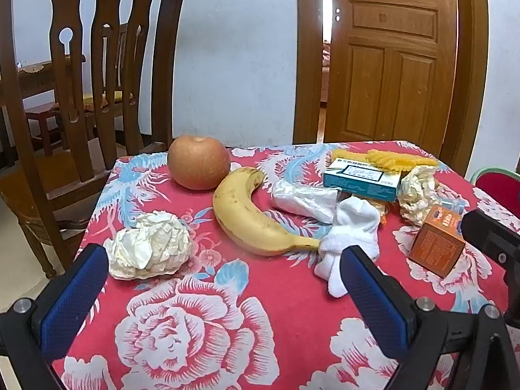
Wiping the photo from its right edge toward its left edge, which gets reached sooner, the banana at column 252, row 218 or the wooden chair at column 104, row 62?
The banana
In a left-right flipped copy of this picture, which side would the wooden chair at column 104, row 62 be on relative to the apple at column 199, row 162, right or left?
Right
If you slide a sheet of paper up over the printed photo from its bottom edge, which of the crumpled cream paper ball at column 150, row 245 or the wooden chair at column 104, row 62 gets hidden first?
The crumpled cream paper ball
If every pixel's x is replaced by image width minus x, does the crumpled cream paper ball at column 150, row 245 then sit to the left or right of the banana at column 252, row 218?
Right
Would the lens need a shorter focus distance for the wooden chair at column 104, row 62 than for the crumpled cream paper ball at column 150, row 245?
No
